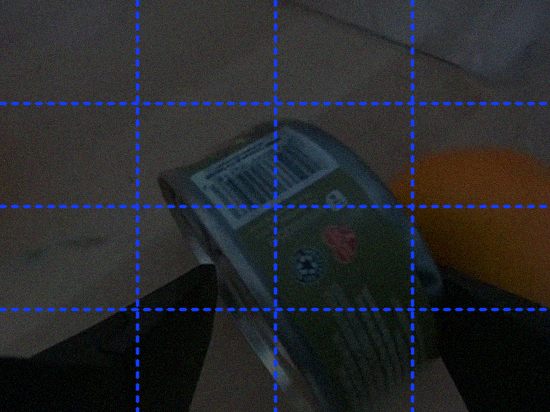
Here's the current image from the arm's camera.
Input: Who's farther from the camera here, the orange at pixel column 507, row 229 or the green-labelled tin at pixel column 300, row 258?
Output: The orange
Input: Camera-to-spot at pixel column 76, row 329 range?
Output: 13.4 centimeters
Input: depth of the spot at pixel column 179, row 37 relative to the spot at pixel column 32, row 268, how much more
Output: 4.0 centimeters
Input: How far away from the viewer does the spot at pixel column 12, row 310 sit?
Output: 13.2 centimeters
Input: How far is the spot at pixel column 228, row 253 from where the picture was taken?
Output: 7.3 centimeters
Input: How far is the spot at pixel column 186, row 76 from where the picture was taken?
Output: 17.1 centimeters
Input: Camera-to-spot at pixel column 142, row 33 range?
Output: 17.4 centimeters
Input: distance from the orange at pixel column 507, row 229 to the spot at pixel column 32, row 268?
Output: 16.0 centimeters
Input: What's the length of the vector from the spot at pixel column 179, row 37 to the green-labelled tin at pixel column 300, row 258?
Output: 14.6 centimeters
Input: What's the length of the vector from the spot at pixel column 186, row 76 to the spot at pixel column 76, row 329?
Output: 11.5 centimeters
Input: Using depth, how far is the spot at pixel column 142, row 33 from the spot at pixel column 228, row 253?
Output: 14.5 centimeters
